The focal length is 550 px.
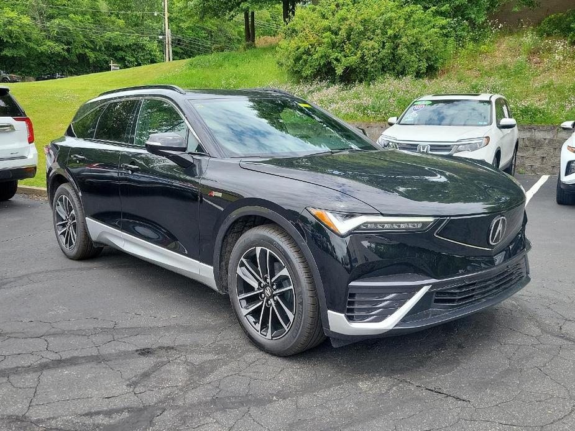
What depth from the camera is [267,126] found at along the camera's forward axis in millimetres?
4324

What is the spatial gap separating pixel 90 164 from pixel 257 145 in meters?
1.90

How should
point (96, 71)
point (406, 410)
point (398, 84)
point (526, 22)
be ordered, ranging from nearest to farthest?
point (406, 410) → point (398, 84) → point (526, 22) → point (96, 71)

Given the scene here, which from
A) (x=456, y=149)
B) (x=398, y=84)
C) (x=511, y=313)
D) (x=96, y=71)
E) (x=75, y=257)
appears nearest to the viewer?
(x=511, y=313)

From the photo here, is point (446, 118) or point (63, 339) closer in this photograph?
point (63, 339)

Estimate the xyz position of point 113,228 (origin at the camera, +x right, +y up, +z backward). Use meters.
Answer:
(-1.53, -0.11, -4.88)

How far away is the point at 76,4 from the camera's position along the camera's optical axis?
241 feet

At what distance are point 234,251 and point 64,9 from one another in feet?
262

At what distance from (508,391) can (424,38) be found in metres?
15.8

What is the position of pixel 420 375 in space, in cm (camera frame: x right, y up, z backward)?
(76, -92, -318)

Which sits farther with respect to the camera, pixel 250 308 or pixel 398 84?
pixel 398 84

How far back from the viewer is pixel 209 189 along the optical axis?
3.75 meters

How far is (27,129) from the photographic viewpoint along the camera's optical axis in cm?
856

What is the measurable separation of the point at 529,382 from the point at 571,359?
45 cm

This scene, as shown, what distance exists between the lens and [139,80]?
1346 inches

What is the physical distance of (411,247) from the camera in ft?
9.76

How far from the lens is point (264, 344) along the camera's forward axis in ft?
11.4

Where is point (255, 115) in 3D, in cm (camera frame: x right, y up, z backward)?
(-26, 80, -440)

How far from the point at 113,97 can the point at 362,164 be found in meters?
2.82

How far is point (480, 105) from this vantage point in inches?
400

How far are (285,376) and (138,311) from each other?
161 centimetres

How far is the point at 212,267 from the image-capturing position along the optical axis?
12.5 ft
